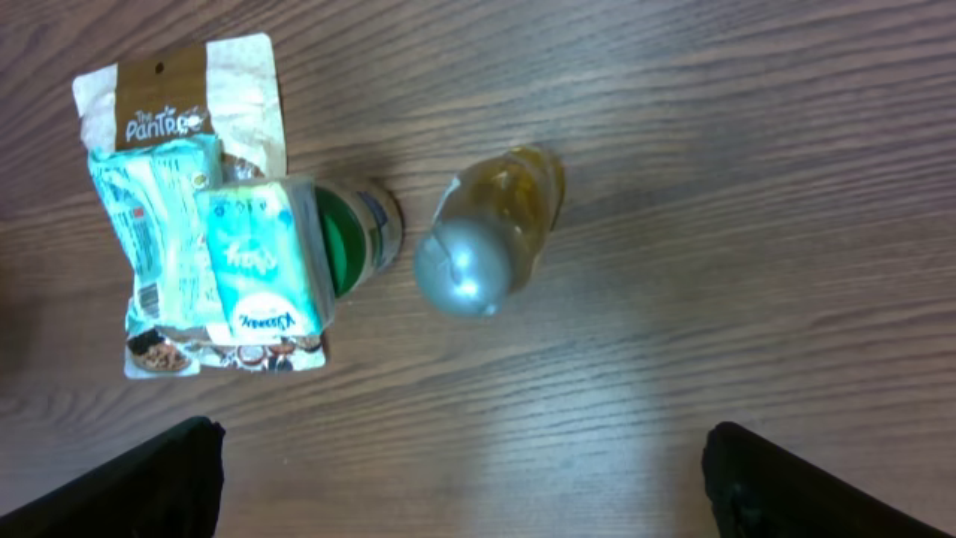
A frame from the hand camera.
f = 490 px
Question: How far is the bottle at (480, 248) from the end of the gripper fingers? [m]
Answer: 0.063

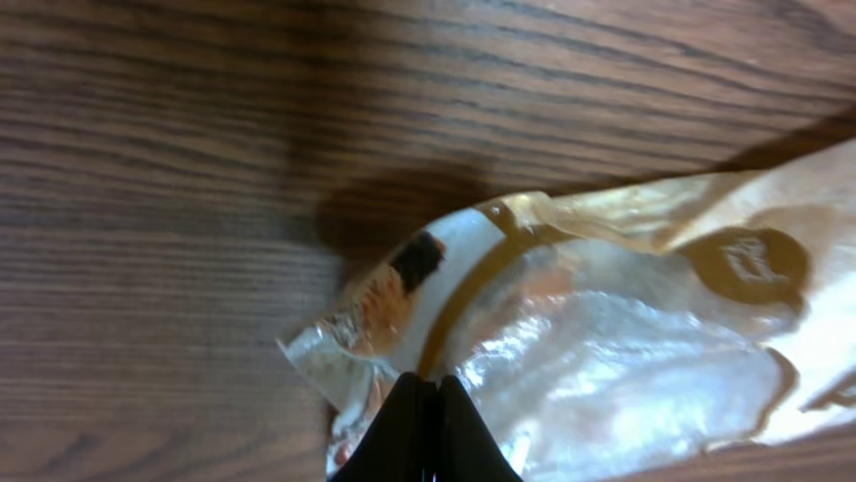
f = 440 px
Question: How far is the snack bag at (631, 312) from the end of the gripper fingers? [m]
Answer: 0.074

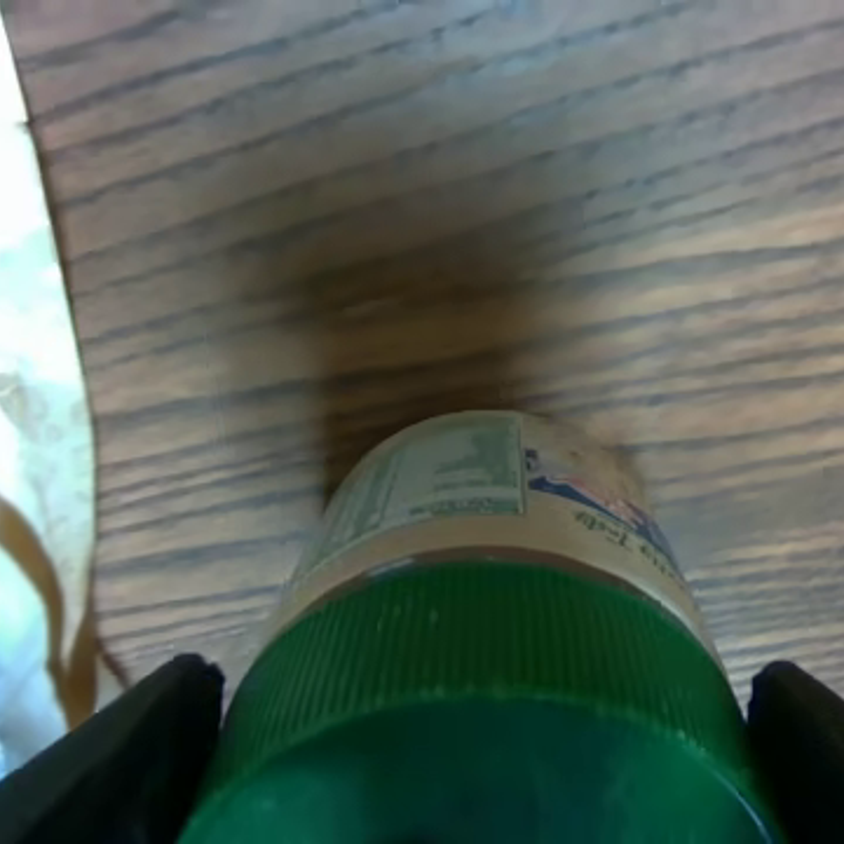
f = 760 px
Question: How far is the green ribbed lid from the end of the gripper fingers? [m]
Answer: 0.026

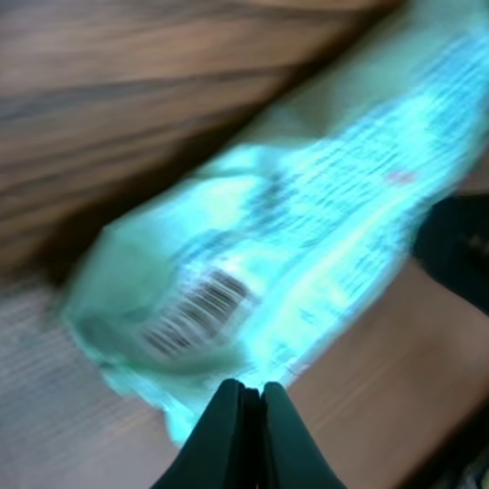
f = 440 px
Question: How far is the bag at (230, 276) from the end of the gripper fingers? [m]
Answer: 0.028

